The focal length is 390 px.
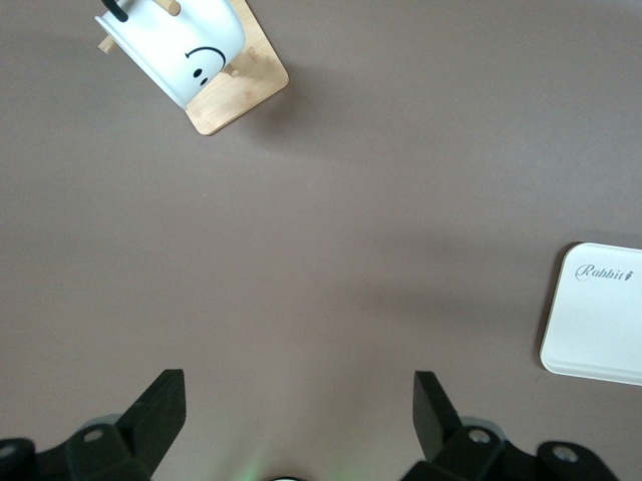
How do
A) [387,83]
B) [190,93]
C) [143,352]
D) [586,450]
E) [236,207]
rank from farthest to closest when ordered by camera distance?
[143,352] > [236,207] > [387,83] > [190,93] > [586,450]

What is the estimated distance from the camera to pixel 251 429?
2.234 ft

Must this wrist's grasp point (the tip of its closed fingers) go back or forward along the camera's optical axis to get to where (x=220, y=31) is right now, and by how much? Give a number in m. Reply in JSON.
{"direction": "forward", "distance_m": 0.147}

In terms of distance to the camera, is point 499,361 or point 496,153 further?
point 499,361

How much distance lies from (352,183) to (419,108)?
0.149 metres

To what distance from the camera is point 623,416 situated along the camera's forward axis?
650 mm

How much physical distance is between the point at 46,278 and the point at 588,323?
896mm

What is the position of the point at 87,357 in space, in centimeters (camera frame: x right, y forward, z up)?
(-41.1, 67.0, -19.6)

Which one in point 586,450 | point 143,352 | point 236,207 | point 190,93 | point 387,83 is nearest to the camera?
point 586,450

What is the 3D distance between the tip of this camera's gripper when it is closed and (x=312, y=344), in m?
0.497

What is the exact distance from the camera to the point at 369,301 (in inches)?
24.94

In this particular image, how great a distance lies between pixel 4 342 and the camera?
0.671 meters

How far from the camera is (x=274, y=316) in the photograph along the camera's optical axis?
2.113 ft

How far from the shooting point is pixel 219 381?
0.668 meters

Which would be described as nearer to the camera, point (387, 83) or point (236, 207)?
point (387, 83)

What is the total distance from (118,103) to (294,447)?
0.641 meters

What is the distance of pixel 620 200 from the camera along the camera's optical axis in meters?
0.591

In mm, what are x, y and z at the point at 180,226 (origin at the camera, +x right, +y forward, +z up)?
(-232, 625, 29)

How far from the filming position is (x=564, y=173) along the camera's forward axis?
588 mm

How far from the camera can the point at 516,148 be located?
0.585 metres

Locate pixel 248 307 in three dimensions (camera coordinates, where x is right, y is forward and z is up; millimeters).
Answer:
(-125, 643, -103)

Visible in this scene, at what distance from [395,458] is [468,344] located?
244 mm

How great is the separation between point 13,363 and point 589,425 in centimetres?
100.1

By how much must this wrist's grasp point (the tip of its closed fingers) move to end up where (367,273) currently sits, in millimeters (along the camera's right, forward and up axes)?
(80, 462, 17)

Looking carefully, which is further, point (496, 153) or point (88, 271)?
point (88, 271)

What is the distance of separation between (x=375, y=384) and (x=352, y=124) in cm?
42.7

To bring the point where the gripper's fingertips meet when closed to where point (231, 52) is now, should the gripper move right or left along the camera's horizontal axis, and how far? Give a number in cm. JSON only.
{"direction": "left", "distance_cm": 6.9}
